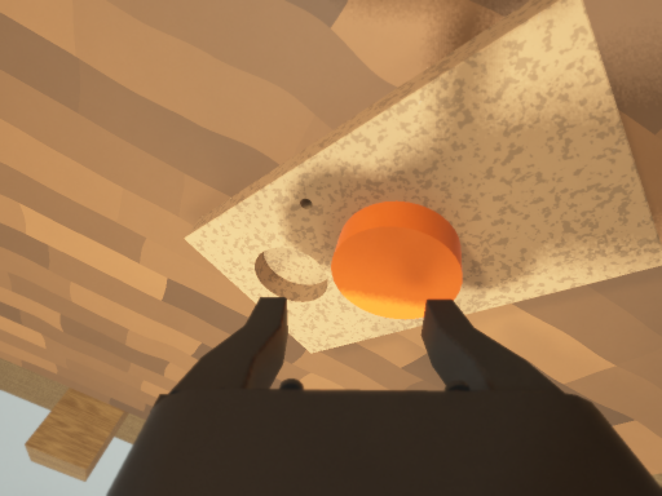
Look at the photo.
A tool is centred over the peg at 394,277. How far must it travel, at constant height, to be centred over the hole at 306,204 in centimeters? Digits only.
4
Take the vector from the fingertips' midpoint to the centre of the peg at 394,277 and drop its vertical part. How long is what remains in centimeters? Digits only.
1
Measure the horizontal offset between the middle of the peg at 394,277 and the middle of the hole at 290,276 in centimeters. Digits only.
6
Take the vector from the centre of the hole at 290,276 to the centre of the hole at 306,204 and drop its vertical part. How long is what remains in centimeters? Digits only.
5
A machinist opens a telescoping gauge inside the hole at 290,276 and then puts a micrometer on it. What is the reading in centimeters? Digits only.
4
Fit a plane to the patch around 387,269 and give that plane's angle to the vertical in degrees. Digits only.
90
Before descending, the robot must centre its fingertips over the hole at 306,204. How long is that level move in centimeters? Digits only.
3
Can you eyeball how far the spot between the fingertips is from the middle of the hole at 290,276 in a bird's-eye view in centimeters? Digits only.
5
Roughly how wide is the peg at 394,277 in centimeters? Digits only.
5
